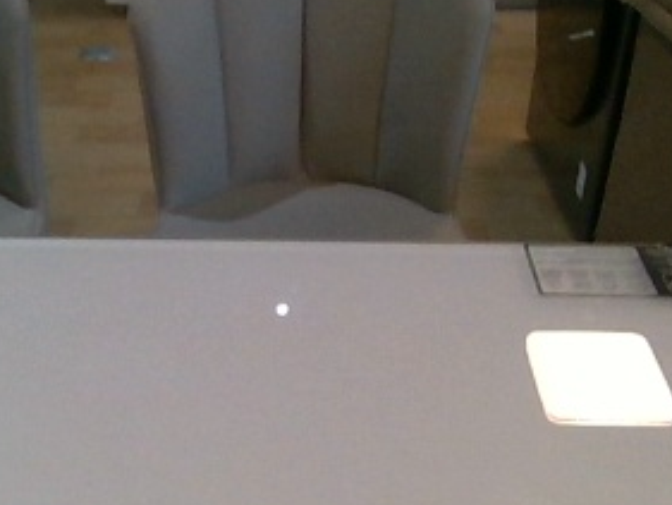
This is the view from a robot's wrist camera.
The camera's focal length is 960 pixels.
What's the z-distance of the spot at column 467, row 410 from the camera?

2.1 ft

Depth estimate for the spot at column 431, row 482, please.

2.0 ft

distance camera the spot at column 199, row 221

4.7 ft

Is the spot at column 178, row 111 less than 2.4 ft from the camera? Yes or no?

no

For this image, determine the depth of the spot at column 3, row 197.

4.7 ft

